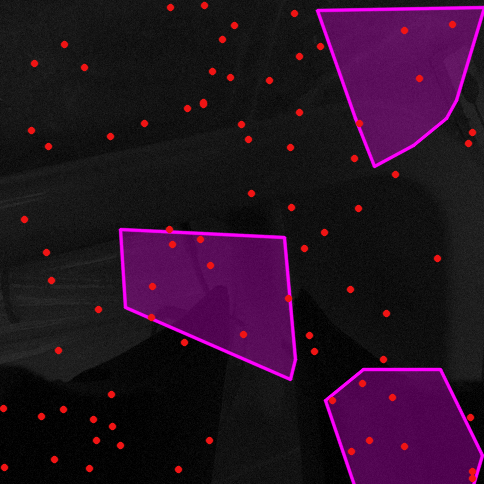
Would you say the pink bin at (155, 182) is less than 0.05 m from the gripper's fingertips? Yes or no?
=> No.
